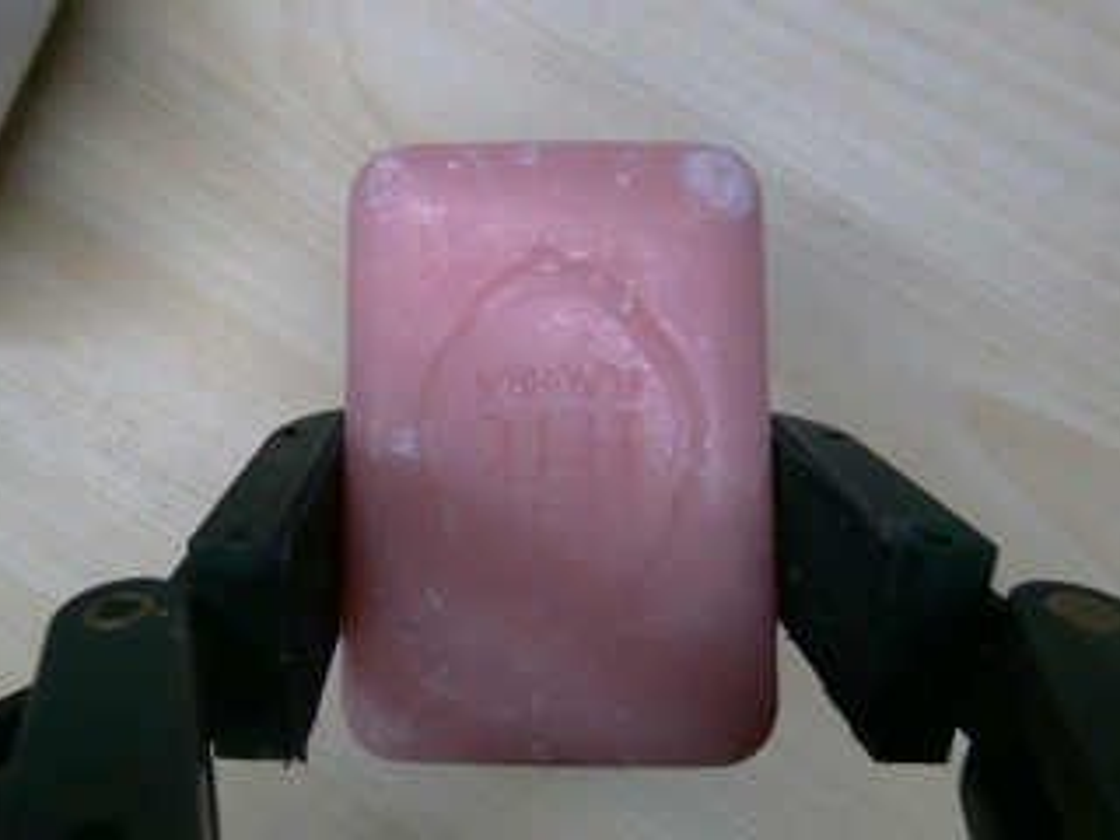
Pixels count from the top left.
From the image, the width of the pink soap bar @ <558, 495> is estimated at 49 millimetres.
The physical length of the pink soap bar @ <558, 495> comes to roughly 71 millimetres.
